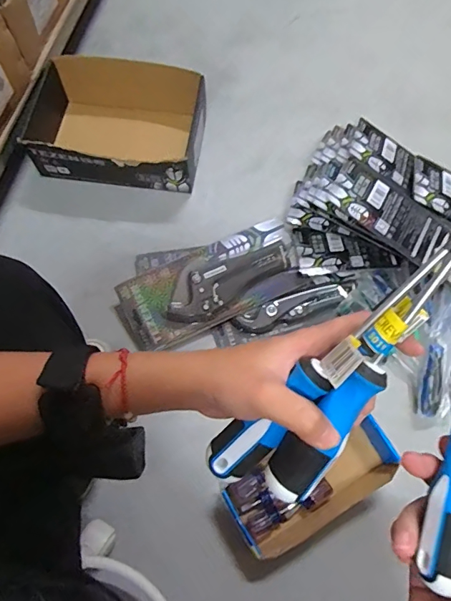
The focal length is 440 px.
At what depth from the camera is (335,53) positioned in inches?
35.74

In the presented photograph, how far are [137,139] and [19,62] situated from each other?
23.0 cm

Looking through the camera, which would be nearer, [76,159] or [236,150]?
[76,159]

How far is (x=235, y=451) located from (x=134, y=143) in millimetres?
749

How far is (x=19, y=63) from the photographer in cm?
72.5

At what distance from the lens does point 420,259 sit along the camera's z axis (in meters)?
0.69

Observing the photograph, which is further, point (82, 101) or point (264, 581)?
point (82, 101)

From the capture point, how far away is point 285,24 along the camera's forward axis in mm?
937

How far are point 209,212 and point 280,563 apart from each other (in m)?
0.58

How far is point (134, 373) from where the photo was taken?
10.36 inches

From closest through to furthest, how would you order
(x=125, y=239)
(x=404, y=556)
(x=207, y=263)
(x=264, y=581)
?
(x=404, y=556) < (x=264, y=581) < (x=207, y=263) < (x=125, y=239)

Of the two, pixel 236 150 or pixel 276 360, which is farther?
pixel 236 150

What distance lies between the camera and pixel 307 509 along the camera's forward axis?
63.2 cm

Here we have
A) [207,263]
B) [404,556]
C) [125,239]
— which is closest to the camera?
[404,556]

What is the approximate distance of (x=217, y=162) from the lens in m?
0.85

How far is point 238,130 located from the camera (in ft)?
2.82

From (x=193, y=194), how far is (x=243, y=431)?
64.5 centimetres

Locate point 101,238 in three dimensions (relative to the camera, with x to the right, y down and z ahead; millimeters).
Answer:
(-225, -112, 800)

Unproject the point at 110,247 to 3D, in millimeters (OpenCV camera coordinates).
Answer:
(-206, -96, 793)

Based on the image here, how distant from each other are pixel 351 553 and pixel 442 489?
47.5cm

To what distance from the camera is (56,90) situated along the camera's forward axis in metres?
0.84

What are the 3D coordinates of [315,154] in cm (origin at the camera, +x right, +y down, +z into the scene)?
(16.1, -26.1, 79.1)

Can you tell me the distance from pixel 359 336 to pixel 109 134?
2.540ft
